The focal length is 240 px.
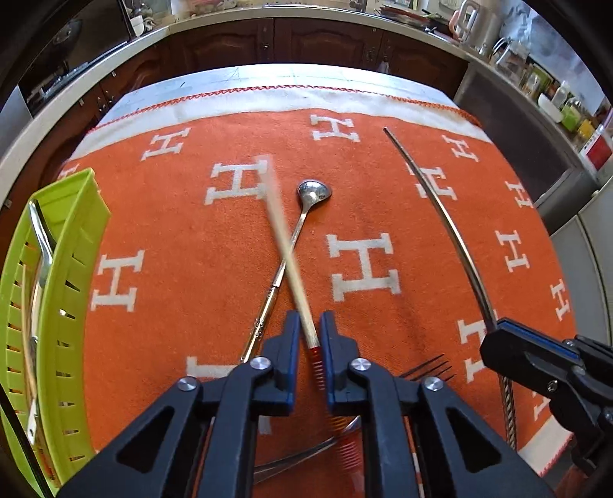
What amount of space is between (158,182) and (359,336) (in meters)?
0.20

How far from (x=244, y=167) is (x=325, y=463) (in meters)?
0.21

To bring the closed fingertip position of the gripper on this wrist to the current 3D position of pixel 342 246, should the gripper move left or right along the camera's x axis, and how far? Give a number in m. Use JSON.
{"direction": "right", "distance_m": 0.025}

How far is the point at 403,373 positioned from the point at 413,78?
3.240ft

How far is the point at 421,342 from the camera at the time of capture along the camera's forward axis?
5.02 inches

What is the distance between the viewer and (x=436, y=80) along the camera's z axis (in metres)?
0.62

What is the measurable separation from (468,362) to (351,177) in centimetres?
16.6

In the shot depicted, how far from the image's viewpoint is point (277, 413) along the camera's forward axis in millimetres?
66

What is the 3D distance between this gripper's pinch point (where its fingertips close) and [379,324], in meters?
0.04

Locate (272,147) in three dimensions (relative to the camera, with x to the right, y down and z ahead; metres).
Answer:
(-0.029, -0.099, 0.189)

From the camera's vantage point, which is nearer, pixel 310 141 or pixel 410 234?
pixel 410 234

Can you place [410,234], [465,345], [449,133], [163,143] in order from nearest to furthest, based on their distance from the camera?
[465,345]
[410,234]
[163,143]
[449,133]

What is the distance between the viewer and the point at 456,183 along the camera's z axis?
19.5cm

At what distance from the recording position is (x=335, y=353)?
0.09 meters

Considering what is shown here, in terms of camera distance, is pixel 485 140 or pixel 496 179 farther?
pixel 485 140

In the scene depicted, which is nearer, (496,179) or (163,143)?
(163,143)

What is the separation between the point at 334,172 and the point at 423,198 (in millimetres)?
80

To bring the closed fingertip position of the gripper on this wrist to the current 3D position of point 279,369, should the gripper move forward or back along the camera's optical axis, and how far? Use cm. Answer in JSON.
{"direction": "back", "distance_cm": 5.5}

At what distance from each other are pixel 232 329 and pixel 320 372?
0.177ft

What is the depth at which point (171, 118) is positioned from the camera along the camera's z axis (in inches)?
8.30

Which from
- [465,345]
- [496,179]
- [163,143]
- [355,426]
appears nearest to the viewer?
[355,426]

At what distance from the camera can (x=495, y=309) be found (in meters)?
0.14

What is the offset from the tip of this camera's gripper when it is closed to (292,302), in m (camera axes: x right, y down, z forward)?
(-0.007, -0.011, 0.003)

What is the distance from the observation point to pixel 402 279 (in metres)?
0.14

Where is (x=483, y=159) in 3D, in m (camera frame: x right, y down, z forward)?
(0.244, -0.139, 0.231)

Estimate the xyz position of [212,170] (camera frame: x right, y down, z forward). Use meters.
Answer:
(-0.076, -0.074, 0.173)

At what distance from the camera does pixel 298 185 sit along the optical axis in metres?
0.17
